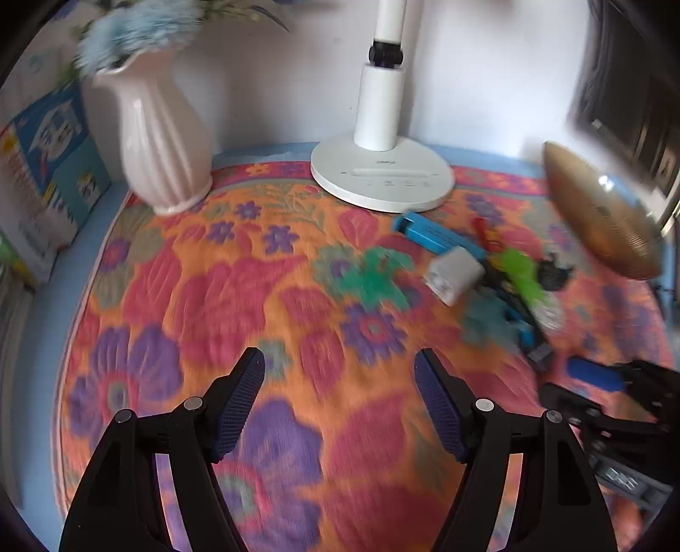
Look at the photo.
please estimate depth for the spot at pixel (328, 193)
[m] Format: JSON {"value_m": 0.234}
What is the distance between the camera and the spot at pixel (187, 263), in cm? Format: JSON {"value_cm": 17.9}
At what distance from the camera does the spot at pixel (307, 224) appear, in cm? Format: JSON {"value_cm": 20.9}
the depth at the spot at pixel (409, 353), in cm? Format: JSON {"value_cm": 15.2}
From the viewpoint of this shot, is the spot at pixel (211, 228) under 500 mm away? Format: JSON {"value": true}
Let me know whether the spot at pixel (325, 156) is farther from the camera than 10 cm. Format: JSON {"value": true}
